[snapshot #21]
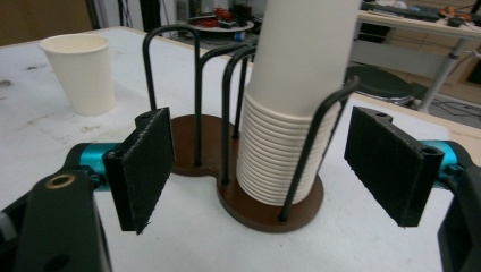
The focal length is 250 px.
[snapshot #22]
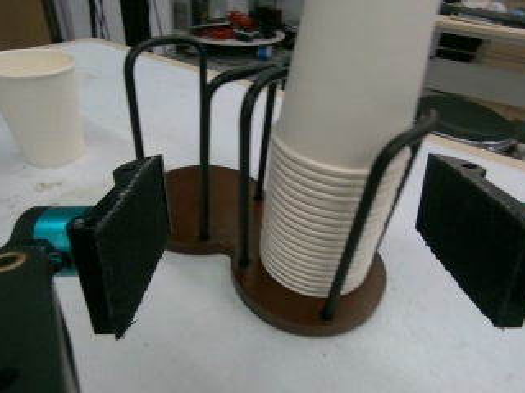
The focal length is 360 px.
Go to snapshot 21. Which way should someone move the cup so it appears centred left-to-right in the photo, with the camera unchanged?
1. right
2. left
1. right
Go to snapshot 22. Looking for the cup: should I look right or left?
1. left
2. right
1. left
